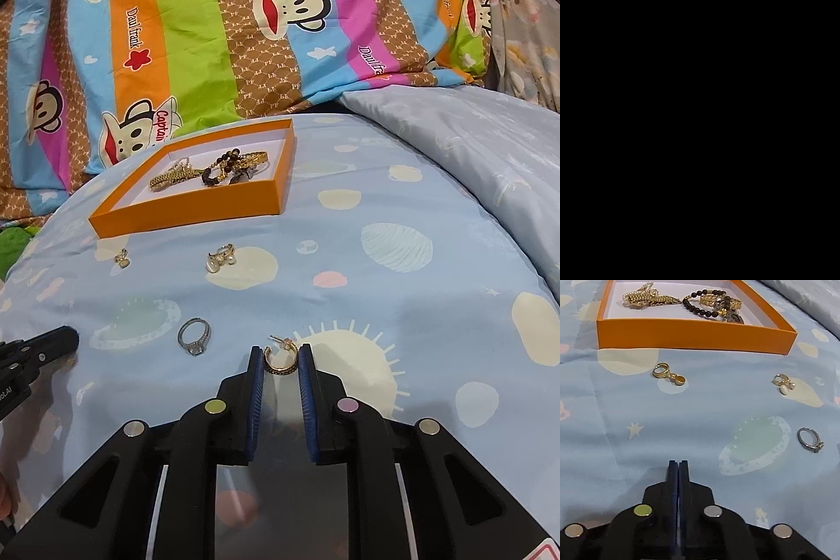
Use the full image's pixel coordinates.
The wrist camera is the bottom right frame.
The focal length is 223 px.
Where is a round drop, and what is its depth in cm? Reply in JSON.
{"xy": [668, 374], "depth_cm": 18.2}
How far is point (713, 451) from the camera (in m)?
0.143
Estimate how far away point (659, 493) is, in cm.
9.3
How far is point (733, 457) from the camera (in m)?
0.141
